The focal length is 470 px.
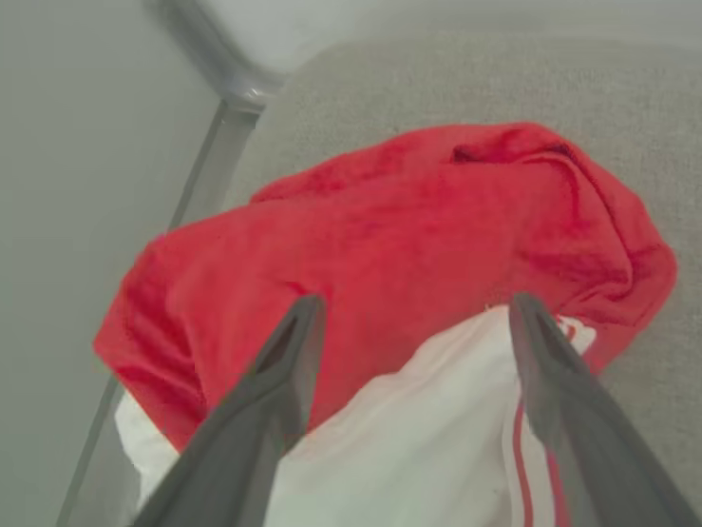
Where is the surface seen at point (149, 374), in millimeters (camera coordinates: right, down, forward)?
(-84, 47, 214)

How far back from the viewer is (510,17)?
1.425 ft

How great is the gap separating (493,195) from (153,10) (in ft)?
1.619

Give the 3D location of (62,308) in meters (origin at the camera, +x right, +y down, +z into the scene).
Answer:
(-0.255, 0.041, 0.461)

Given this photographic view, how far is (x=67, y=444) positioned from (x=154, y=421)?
34.3 centimetres

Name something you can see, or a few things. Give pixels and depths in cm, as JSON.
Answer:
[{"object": "garment", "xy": [420, 241], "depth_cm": 17.6}]

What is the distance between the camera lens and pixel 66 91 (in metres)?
0.448

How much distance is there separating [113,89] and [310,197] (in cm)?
37.9

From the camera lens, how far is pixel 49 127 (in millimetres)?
437

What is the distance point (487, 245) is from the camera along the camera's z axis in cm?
17.0

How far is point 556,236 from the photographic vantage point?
0.173m

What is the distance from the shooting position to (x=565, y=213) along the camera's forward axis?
6.79 inches

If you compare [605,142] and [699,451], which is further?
[605,142]

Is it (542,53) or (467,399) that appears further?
(542,53)

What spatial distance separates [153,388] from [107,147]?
360 mm

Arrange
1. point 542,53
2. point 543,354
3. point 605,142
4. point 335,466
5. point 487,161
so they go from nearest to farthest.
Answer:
point 543,354 < point 335,466 < point 487,161 < point 605,142 < point 542,53

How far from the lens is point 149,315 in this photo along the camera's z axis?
0.224 m

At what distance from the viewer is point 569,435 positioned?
68 millimetres
